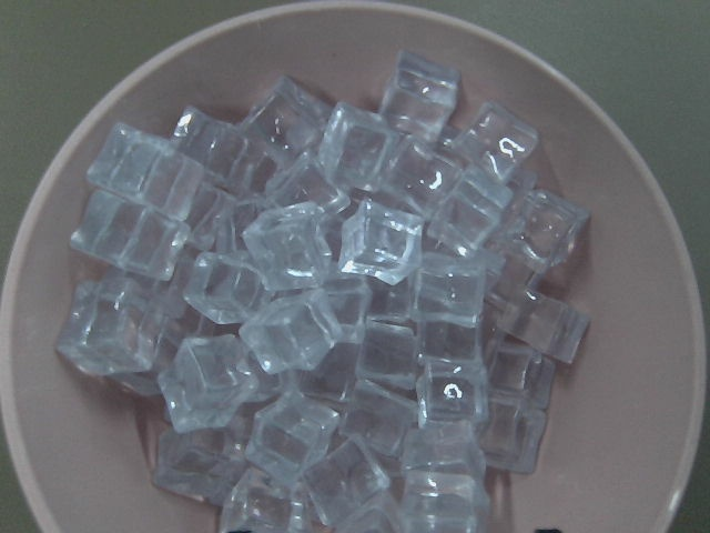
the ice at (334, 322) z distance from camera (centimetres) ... 18.1
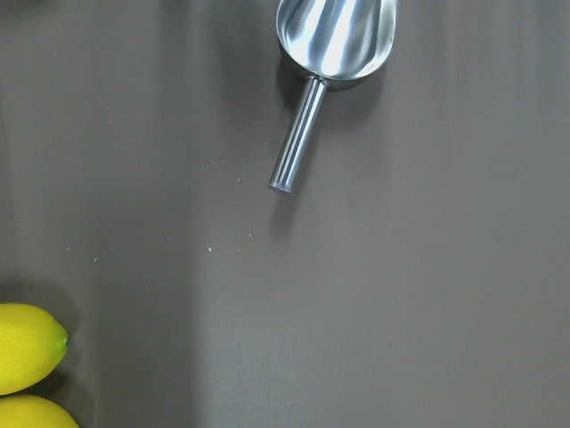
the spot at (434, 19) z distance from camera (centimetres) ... 37.4
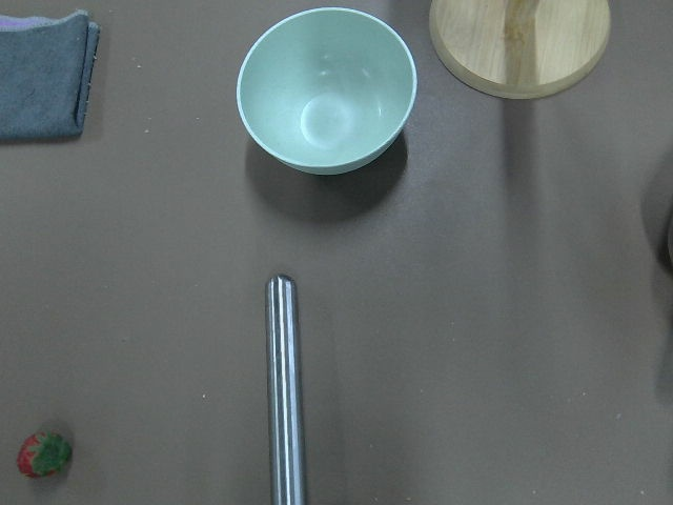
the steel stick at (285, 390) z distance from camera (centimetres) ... 34.4
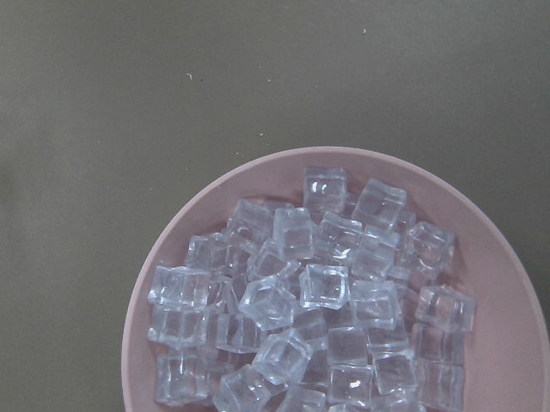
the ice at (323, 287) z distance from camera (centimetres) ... 22.7
